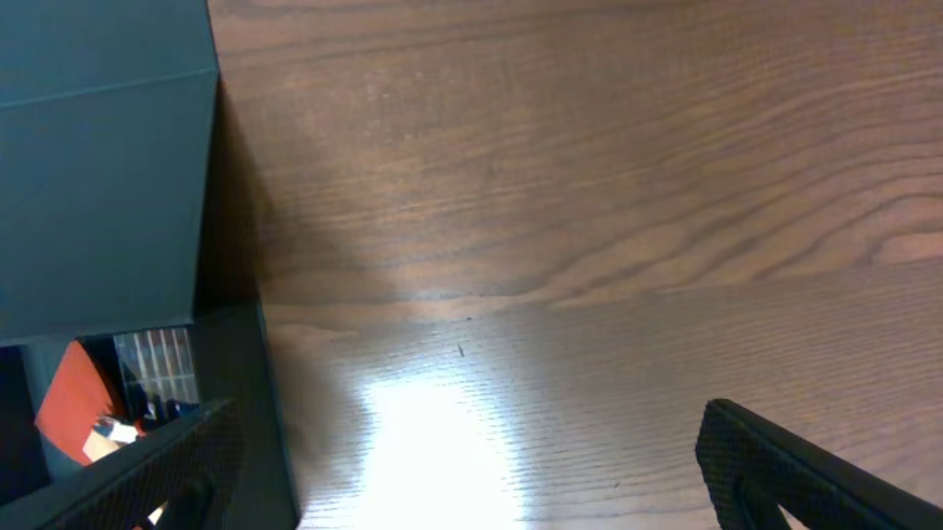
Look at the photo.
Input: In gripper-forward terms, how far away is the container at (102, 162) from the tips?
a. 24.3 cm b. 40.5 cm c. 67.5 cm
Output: a
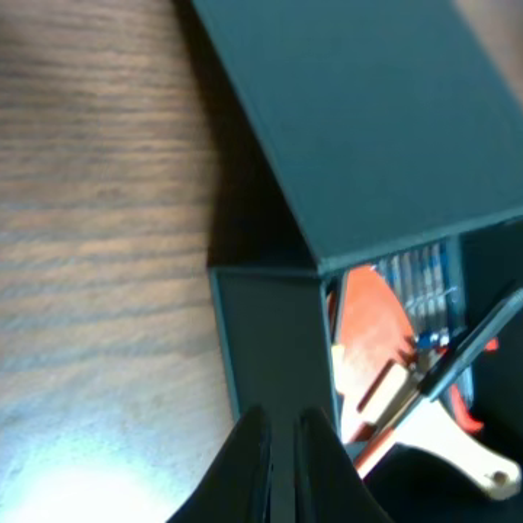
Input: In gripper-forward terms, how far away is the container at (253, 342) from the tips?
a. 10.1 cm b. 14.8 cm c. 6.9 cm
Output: a
